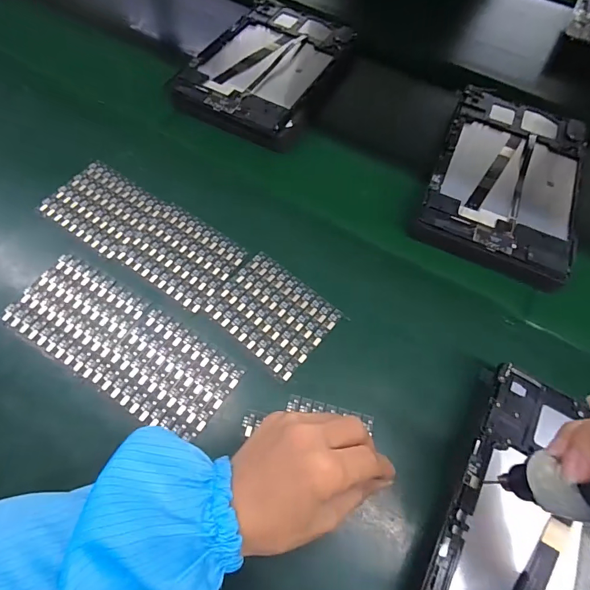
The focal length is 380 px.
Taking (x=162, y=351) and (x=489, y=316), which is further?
(x=489, y=316)

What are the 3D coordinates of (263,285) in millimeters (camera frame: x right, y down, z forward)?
(-30, -9, 357)

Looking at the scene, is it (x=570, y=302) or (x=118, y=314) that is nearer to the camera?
(x=118, y=314)

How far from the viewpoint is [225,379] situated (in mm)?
318

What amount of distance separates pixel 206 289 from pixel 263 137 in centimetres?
19.8

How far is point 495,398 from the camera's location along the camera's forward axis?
0.999ft

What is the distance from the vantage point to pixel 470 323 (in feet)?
1.181

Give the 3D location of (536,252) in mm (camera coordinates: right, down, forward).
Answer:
(230, -41, 371)

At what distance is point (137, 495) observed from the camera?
8.86 inches

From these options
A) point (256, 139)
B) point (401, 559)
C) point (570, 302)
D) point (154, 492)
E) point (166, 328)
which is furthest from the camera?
point (256, 139)

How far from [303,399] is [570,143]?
1.394ft

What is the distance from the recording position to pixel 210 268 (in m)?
0.361

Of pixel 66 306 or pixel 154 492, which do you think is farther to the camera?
pixel 66 306

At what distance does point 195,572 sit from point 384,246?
0.308m

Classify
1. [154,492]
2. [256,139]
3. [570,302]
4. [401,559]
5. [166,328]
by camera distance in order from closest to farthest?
[154,492], [401,559], [166,328], [570,302], [256,139]

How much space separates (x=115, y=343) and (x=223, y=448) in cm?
12.6

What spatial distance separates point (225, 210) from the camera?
42.6cm

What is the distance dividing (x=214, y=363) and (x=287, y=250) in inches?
5.67

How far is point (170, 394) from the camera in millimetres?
310

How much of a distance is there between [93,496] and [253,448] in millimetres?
96

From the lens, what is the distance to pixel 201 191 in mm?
433

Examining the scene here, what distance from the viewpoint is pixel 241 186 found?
0.436 metres

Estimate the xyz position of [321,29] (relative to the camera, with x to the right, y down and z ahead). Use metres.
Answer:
(0.036, -0.365, 0.521)
